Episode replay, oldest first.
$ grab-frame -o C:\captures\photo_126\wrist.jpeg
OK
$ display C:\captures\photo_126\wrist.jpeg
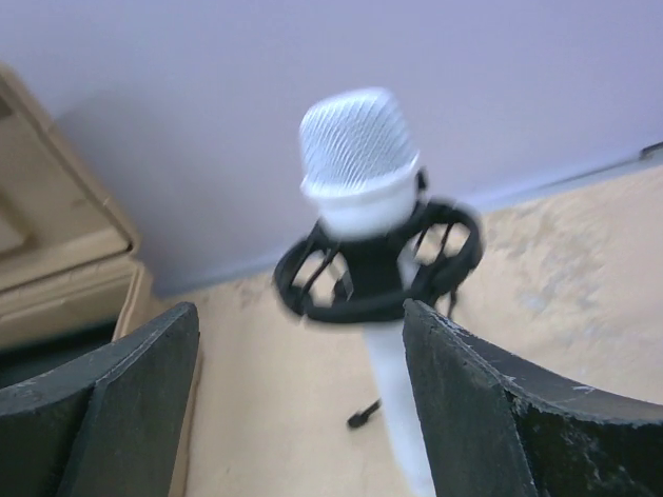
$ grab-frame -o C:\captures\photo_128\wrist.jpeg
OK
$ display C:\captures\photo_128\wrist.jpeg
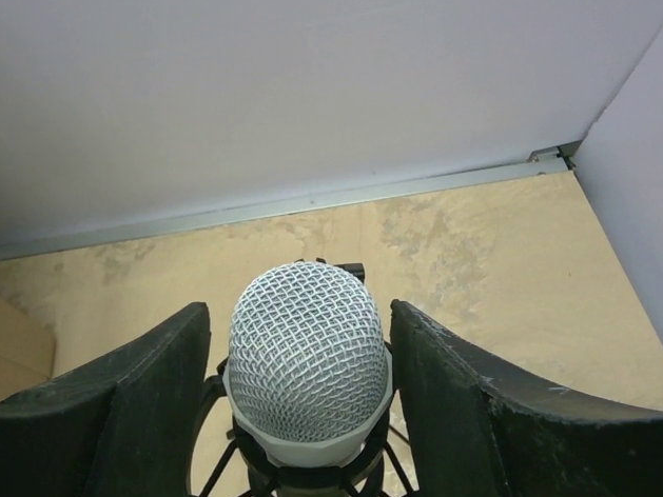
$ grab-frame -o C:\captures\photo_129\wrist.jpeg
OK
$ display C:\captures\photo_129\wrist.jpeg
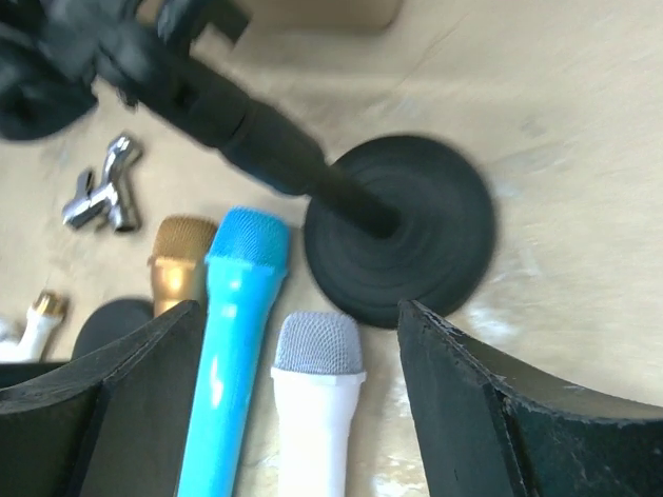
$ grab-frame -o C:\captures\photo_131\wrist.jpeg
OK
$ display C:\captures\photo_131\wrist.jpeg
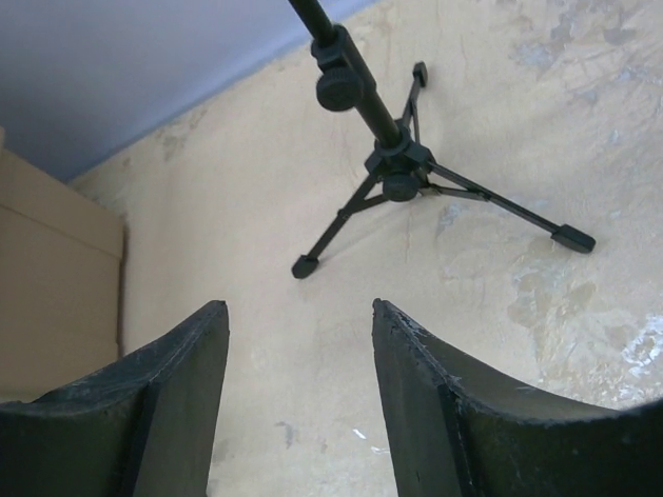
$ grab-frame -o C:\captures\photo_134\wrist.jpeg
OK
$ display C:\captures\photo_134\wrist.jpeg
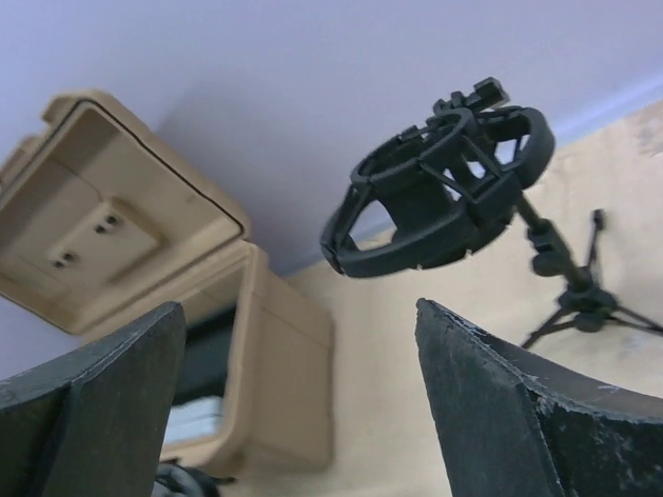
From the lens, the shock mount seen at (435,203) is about 6.4 inches away.
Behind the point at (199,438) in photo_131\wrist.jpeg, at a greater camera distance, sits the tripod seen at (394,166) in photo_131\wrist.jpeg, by 7.3 inches.
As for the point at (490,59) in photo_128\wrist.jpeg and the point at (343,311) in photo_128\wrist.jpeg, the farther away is the point at (490,59) in photo_128\wrist.jpeg.
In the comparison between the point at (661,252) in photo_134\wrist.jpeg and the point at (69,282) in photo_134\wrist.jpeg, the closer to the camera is the point at (661,252) in photo_134\wrist.jpeg.
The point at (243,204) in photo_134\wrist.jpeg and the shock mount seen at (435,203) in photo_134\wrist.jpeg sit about 20.8 inches from each other.
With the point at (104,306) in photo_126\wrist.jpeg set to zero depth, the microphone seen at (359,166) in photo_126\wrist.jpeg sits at -13.9 inches.
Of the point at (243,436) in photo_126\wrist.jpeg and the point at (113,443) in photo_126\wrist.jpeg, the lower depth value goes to the point at (113,443) in photo_126\wrist.jpeg.
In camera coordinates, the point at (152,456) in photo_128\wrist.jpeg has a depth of 3.3 inches.
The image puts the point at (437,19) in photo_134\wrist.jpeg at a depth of 18.0 inches.
